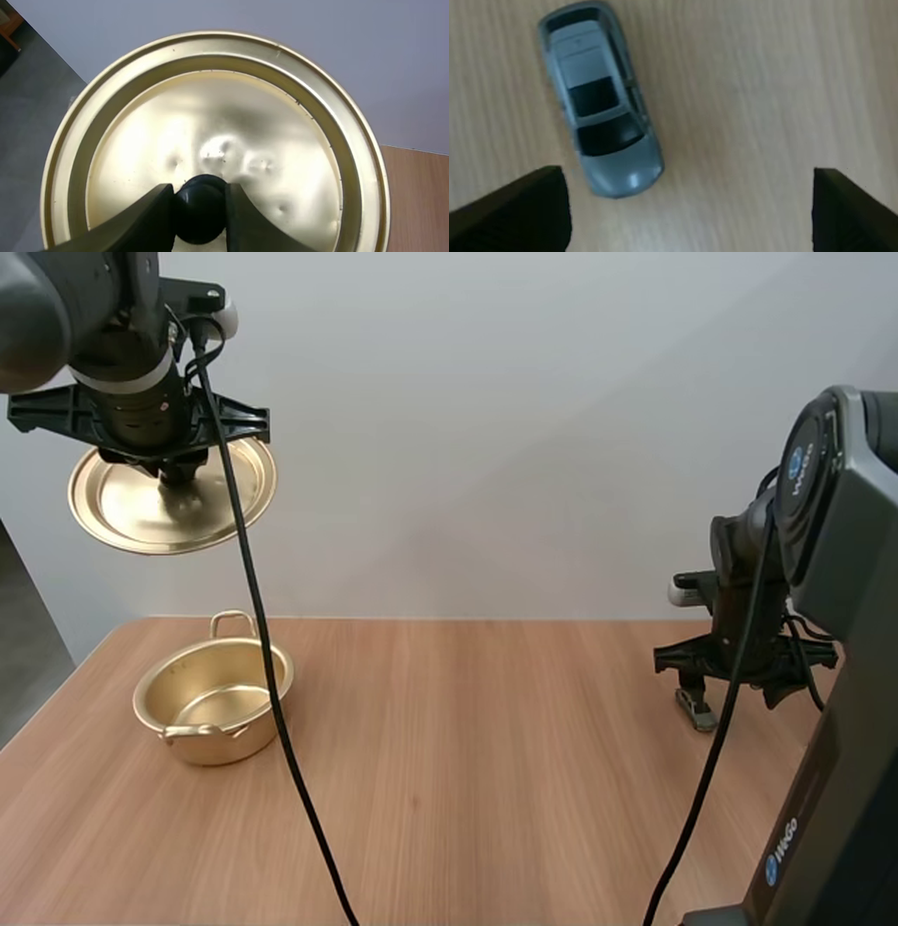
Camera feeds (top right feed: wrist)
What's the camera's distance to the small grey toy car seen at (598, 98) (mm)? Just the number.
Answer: 139
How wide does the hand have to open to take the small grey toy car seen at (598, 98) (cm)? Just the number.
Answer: 2.4
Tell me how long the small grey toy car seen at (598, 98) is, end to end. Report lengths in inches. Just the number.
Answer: 2.6
